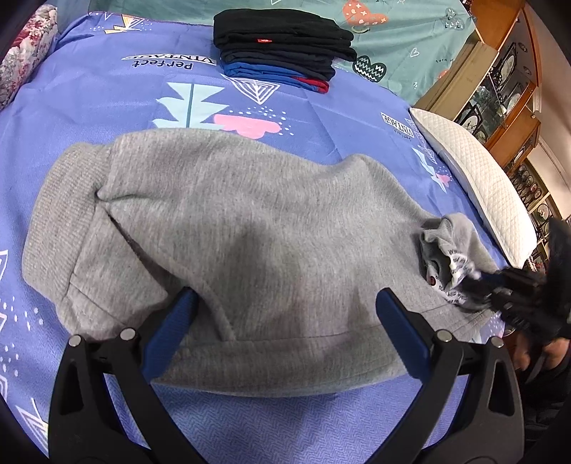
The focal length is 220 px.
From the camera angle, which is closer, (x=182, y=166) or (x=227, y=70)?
(x=182, y=166)

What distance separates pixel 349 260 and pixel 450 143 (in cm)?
71.0

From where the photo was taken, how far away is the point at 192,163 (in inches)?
4.40

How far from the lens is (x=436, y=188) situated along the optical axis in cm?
43.7

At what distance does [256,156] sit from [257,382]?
0.436 ft

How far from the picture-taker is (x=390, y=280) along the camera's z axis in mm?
151

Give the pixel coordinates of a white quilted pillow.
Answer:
[478,178]

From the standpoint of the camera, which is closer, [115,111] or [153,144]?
[153,144]

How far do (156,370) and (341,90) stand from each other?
55.6cm

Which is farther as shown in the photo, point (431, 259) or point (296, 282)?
point (431, 259)

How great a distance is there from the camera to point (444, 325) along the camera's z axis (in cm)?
14.5

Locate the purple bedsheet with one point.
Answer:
(89,89)

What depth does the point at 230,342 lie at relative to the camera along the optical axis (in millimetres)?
89

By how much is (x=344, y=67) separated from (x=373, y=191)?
60.5 centimetres

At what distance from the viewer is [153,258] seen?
8.6 centimetres

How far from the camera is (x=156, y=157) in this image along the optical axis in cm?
9.5

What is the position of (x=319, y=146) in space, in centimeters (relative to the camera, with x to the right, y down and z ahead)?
(4.6, -10.8, 28.1)

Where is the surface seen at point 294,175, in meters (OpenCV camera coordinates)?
(0.007, -0.037, 0.156)

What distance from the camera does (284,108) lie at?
30.2 cm
